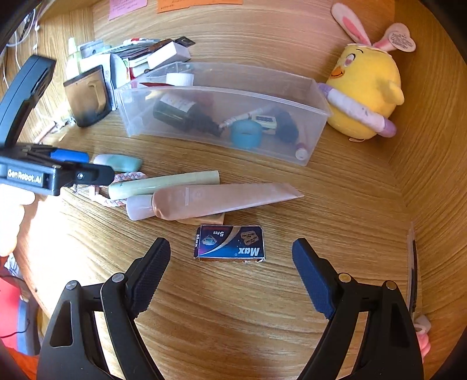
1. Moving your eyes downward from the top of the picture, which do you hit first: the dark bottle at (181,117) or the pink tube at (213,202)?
the dark bottle
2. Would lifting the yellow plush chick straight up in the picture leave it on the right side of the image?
yes
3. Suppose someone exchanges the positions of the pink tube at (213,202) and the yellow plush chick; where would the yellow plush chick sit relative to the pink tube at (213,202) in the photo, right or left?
left
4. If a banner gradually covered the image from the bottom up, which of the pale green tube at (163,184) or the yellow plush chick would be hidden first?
the pale green tube
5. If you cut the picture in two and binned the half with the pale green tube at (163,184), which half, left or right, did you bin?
left
